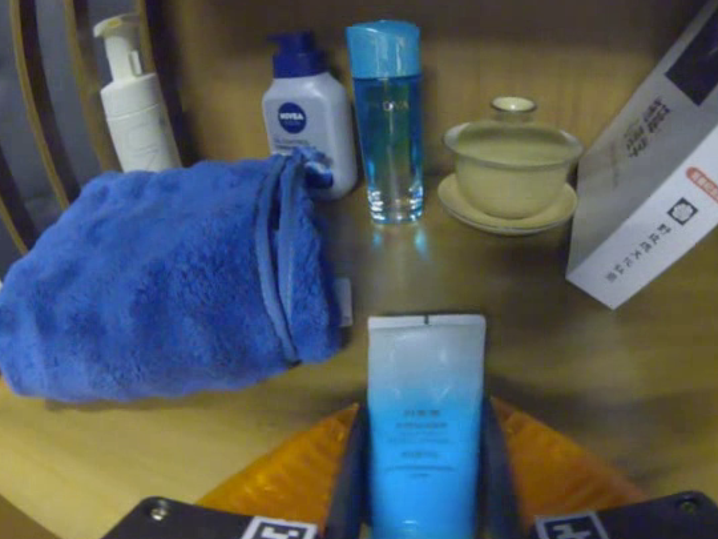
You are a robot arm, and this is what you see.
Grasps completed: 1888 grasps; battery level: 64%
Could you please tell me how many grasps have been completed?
1888 grasps have been completed.
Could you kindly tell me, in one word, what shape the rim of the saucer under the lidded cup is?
Round
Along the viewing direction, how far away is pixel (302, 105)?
26.6 cm
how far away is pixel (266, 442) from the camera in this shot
15.4 cm
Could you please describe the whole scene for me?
A gripper with orange fingers is at the bottom of the view, around a blue and white squeeze tube. Behind it on a wooden surface are a folded blue towel, a white pump bottle, a Nivea bottle, a clear blue bottle, a lidded cup on a saucer and a white box with dark writing.
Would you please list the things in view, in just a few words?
Towel, three bottles, lidded cup, saucer, box, tube, gripper.
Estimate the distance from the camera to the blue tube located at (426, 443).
12.4 cm
